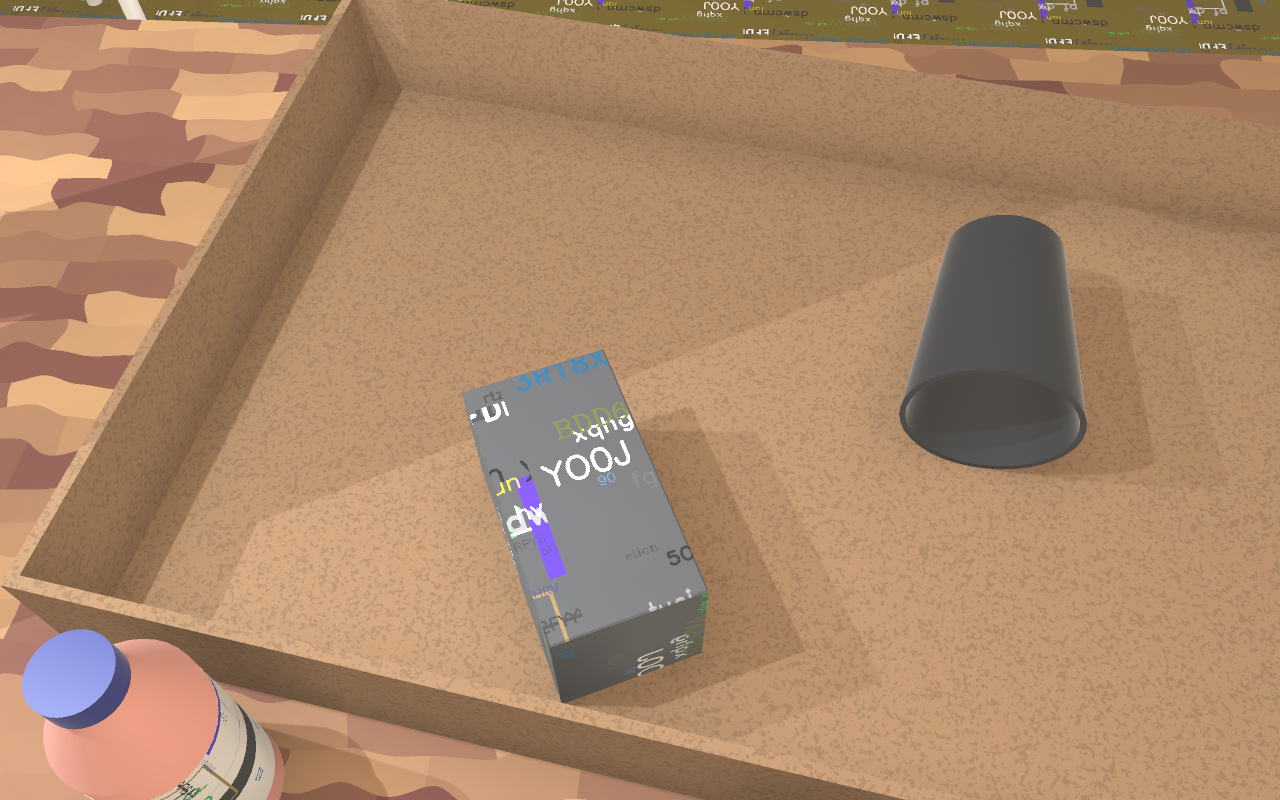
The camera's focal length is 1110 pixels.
the box @ 587,525 depth - 18.7 in
estimated depth of the cup @ 1004,332 - 20.4 in
viewer distance to the spot at 630,360 - 24.1 in
the spot at 595,338 camera distance - 24.5 in
d(the box @ 587,525, the cup @ 1004,332) - 8.4 in
camera range to the bottle @ 145,724 - 15.2 in
more remote of the spot at 178,194 and the spot at 533,2 - the spot at 533,2
the spot at 944,129 distance from viewpoint - 25.7 in
